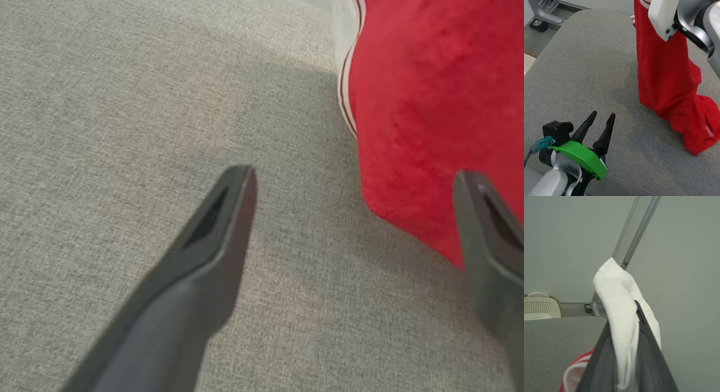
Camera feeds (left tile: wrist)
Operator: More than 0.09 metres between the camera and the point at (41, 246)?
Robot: yes
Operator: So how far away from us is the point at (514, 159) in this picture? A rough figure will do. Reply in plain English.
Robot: 0.18 metres from the camera.
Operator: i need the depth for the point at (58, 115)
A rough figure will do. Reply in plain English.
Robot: The camera is 0.27 metres from the point at (58, 115).
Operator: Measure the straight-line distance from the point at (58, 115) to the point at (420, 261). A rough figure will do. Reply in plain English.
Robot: Looks like 0.21 metres.
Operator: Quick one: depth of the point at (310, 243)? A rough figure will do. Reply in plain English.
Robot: The camera is 0.26 metres from the point at (310, 243).
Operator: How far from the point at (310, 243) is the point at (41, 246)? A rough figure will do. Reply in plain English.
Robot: Best guess: 0.12 metres.
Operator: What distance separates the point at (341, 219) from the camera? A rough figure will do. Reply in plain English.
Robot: Estimated at 0.27 metres.
